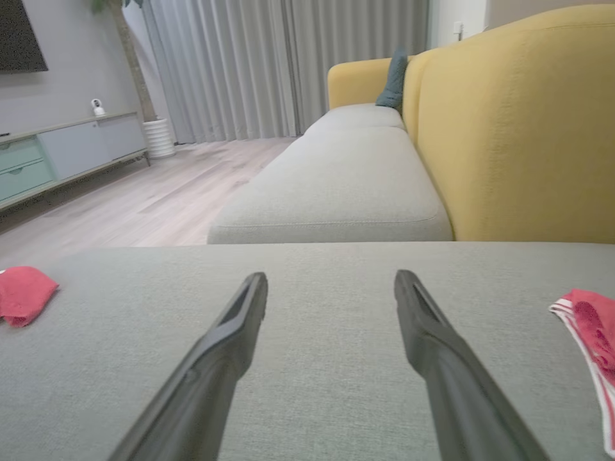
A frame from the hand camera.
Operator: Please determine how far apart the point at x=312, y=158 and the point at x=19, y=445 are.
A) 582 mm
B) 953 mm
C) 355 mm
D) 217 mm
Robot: B
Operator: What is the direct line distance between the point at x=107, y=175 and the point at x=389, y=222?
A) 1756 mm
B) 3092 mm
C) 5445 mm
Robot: B
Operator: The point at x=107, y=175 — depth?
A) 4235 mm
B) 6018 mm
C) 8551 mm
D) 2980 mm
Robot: D
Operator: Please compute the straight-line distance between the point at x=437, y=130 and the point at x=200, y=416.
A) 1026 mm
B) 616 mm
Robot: A
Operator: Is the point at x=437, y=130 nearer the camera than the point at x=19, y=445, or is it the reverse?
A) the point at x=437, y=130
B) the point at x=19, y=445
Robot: B
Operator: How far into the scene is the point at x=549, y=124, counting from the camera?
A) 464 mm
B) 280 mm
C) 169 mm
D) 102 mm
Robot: A
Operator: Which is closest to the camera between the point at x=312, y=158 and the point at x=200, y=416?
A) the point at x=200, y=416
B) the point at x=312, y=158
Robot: A
